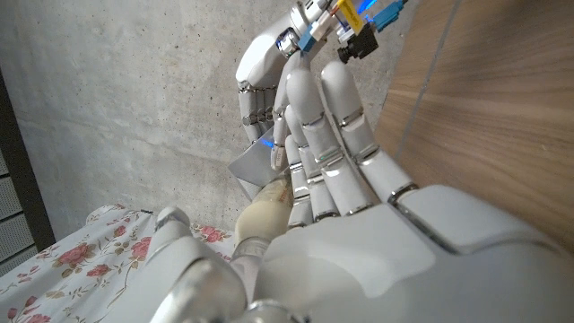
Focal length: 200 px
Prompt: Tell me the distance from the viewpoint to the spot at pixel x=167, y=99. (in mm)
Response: around 767 millimeters

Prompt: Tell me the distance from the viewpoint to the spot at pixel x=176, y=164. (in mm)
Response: around 855 millimeters

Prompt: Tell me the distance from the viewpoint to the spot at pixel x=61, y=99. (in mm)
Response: around 856 millimeters

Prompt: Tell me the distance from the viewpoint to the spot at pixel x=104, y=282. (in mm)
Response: around 514 millimeters

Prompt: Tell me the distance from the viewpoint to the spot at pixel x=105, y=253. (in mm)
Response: around 583 millimeters

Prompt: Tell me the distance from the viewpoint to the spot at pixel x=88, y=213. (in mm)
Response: around 1057 millimeters

